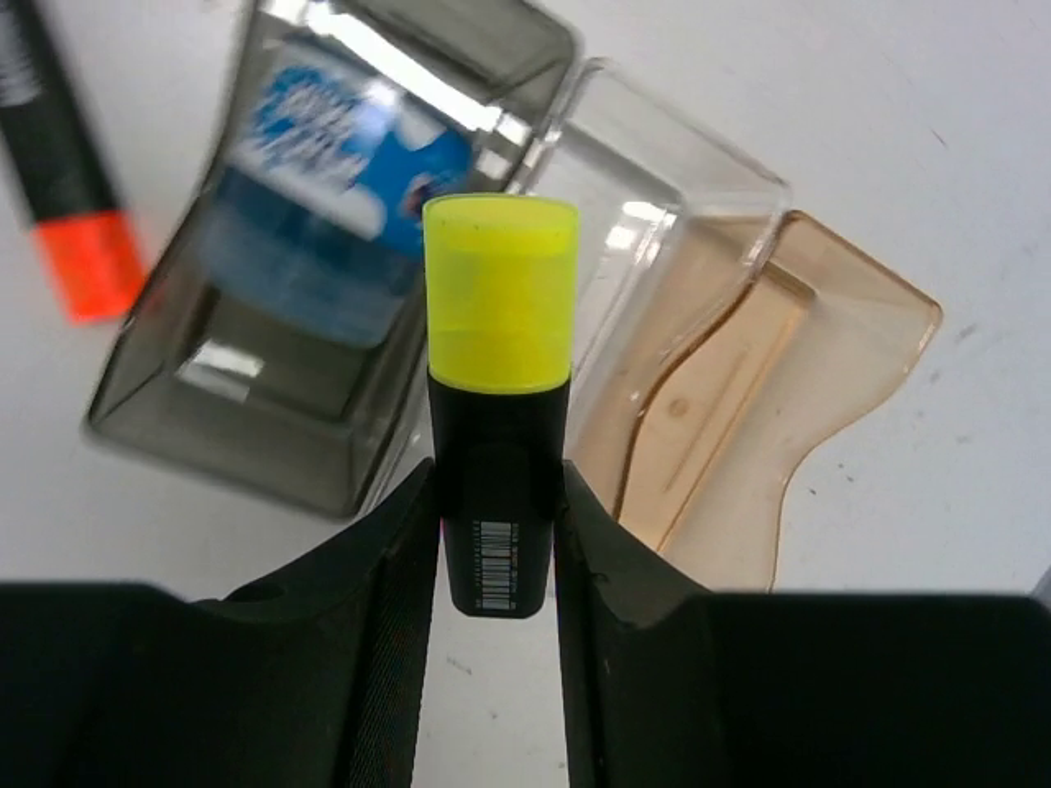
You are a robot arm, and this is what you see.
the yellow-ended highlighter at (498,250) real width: 27 millimetres.
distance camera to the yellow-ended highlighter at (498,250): 106 millimetres.
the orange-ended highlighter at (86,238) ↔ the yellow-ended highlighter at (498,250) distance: 171 millimetres.
